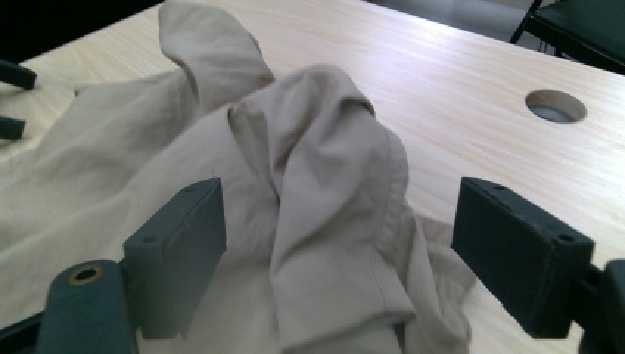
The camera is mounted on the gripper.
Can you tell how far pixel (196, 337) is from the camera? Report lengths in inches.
Approx. 6.9 inches.
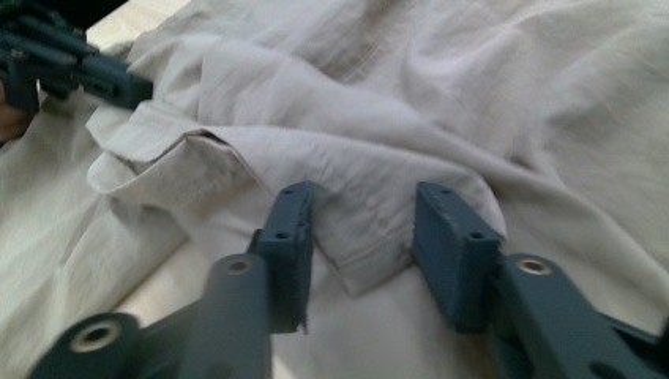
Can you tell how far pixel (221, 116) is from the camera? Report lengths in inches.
Approx. 6.8 inches.
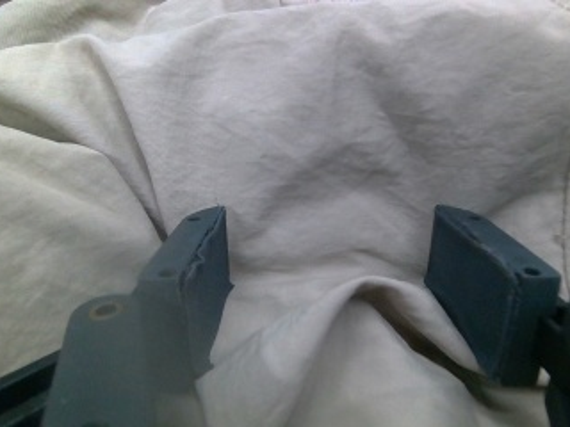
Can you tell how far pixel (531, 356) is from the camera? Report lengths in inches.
Approx. 2.7 inches.
